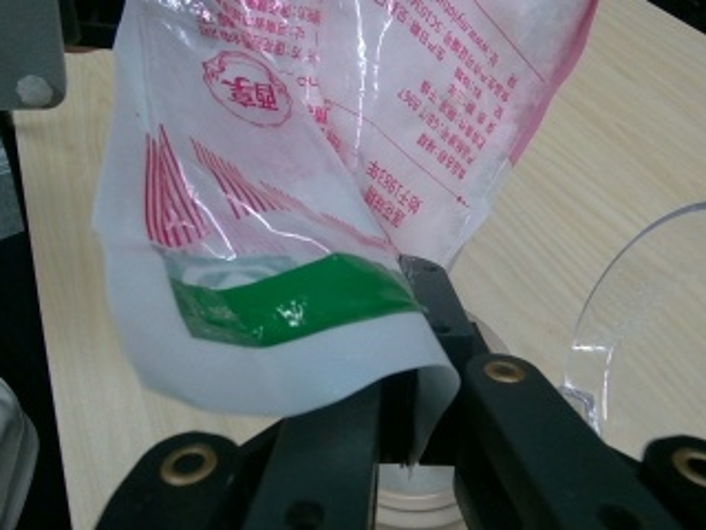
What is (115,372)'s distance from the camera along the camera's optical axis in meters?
0.27

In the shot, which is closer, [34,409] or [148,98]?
[148,98]

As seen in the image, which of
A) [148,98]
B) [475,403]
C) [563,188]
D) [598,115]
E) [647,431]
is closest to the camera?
[475,403]

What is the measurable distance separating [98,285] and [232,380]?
0.27 m

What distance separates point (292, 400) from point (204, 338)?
0.02 m

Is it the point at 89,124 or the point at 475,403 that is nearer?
the point at 475,403

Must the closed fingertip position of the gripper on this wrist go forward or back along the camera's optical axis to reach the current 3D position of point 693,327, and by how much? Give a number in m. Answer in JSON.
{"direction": "forward", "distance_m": 0.161}

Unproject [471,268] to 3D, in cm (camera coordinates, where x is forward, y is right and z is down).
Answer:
(29.9, 7.4, 0.2)

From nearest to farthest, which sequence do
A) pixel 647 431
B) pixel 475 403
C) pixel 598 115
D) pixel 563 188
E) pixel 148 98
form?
pixel 475 403 → pixel 148 98 → pixel 647 431 → pixel 563 188 → pixel 598 115

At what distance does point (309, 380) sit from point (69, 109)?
0.43 metres

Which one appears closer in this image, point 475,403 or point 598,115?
point 475,403

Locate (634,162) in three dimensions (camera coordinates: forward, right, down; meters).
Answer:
(0.351, 0.208, -0.076)

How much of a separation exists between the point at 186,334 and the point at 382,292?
0.105ft

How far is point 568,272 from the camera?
0.30 m

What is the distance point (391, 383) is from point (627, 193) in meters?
0.32

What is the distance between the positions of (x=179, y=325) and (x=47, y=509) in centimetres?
33.1

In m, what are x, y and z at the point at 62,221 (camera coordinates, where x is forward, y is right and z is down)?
(0.328, -0.199, -0.029)

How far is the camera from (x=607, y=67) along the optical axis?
41.9 centimetres

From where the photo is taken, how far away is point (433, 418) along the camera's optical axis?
78 millimetres

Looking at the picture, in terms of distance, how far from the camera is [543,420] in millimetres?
62

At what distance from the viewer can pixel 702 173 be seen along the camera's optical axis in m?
0.34

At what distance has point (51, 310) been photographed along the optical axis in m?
0.29

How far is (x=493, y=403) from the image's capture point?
66mm

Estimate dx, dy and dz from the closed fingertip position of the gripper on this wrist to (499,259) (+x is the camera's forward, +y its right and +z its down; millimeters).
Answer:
(191, 84, -10)

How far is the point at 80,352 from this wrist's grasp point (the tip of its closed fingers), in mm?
233

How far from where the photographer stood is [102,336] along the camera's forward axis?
27.7 cm

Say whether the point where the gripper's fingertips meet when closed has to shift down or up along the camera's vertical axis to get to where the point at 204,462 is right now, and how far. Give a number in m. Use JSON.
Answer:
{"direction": "down", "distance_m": 0.018}
